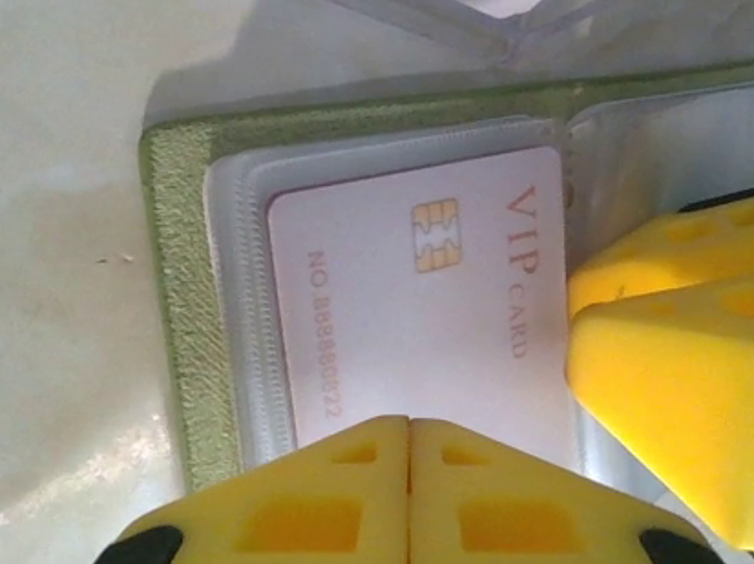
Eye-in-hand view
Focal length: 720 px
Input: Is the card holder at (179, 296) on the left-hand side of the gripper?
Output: Yes
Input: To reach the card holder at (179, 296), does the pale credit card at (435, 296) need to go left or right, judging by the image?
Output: Left
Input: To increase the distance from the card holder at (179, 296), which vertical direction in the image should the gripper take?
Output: Down
